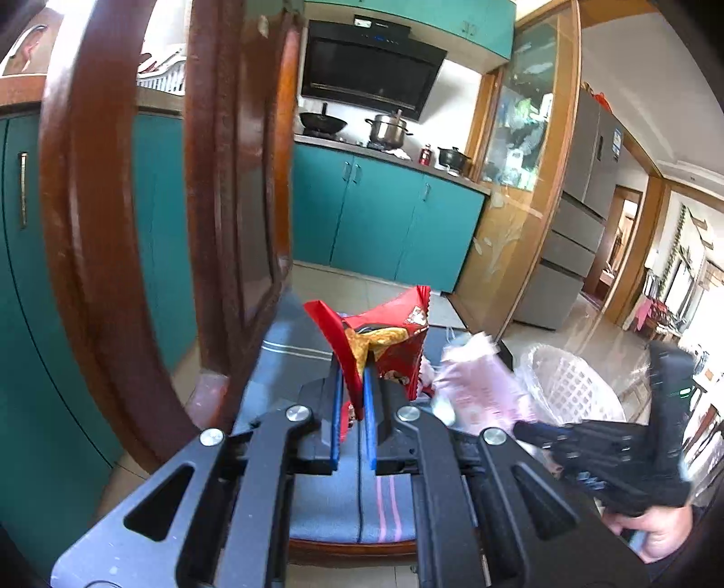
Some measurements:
From the camera's viewpoint, the farther of the blue chair cushion at (326, 502) and the red snack bag at (388, 339) is the blue chair cushion.
The extra depth of point (314, 296) over point (439, 364) is 101.6 cm.
The distance from the red snack bag at (388, 339) to the blue chair cushion at (326, 502) is 19.6 cm.
Point (211, 258) sits 18.3 cm from the camera.
